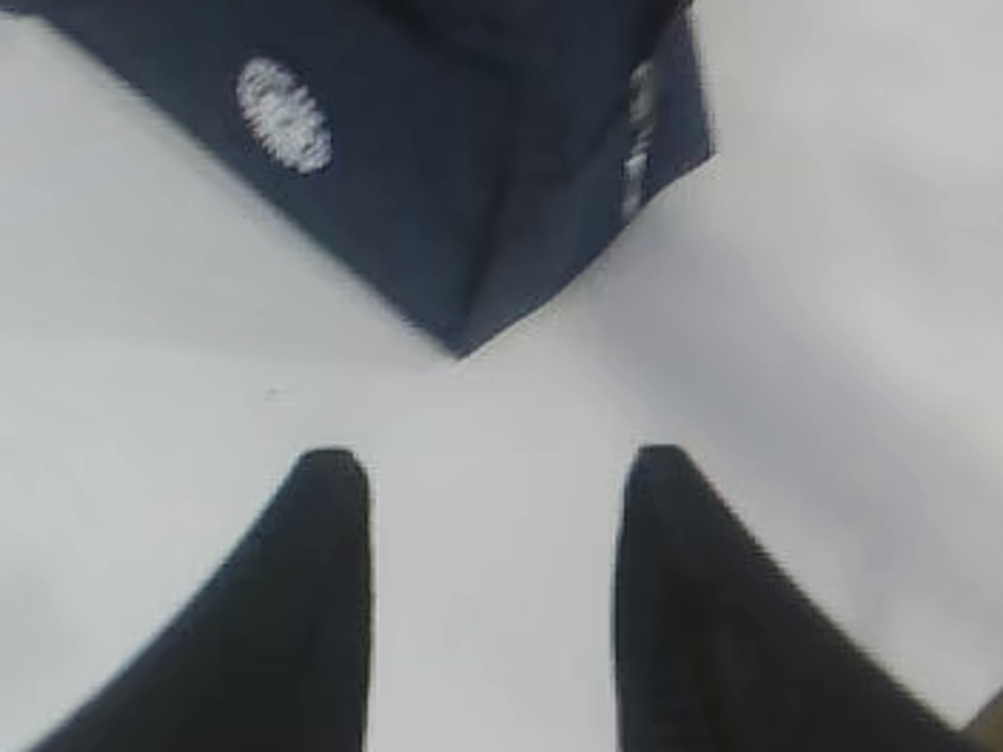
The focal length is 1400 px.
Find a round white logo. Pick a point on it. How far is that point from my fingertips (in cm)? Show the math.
Where the fingertips would meet: at (494, 549), depth ≈ 12.0 cm
Round white logo: at (283, 112), depth ≈ 36.0 cm
Ahead = object depth - fingertip depth = 36.0 - 12.0 = 24.0 cm
Right of the fingertips ≈ -5.0 cm
Down from the fingertips ≈ -4.9 cm
Distance = √(ahead² + right² + down²) = √(24.0² + (-5.0)² + (-4.9)²) = 25.0 cm
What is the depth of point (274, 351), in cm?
39.4
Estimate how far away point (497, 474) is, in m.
0.376
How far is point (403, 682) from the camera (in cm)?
34.3
